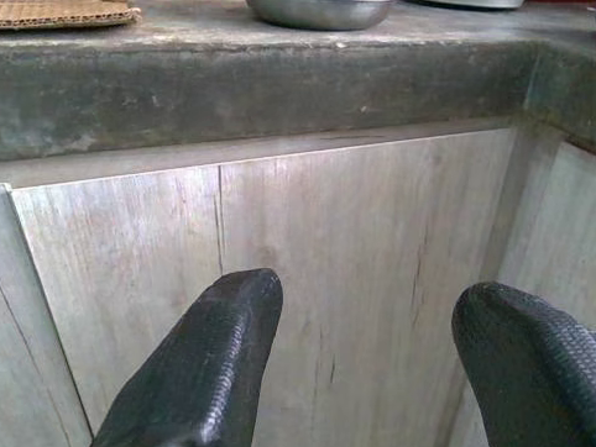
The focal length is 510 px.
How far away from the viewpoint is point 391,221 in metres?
0.52

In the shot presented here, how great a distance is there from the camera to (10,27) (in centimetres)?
35.7

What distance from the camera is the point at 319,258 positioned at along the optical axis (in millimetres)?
513

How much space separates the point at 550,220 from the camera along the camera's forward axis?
0.53 meters

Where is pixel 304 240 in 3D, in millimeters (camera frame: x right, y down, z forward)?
(7, 16, 494)

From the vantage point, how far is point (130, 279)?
44.7cm

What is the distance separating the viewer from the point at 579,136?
18.50 inches

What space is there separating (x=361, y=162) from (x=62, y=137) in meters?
0.25

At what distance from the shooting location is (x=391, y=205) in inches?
20.18

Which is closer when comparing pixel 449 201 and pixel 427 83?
pixel 427 83

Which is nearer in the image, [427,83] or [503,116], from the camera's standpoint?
[427,83]

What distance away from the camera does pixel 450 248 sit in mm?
580

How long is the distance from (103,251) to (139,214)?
0.144 ft

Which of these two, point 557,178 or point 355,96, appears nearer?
point 355,96

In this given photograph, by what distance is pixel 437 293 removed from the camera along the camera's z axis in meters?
0.61

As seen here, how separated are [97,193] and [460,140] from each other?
341 millimetres

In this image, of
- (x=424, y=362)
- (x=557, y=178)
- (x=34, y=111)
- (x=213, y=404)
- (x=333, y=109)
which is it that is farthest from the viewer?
(x=424, y=362)

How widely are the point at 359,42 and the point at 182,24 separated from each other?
0.513ft

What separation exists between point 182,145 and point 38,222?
4.83 inches

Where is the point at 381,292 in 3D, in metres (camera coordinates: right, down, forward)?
(0.097, 0.079, 0.574)

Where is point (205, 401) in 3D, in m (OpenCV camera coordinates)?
(-0.011, 0.022, 0.061)

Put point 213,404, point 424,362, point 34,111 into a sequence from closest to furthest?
point 213,404
point 34,111
point 424,362

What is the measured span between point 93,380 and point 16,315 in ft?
0.33
